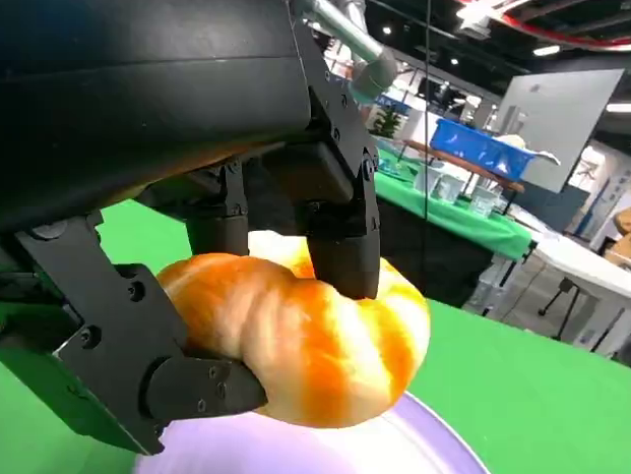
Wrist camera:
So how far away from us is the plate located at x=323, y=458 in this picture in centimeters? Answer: 22.9 cm
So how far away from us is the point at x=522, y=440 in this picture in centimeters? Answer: 31.8 cm
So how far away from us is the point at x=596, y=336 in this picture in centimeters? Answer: 109.2 cm
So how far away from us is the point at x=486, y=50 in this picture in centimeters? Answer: 559.5 cm
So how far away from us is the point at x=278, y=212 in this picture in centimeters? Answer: 87.8 cm
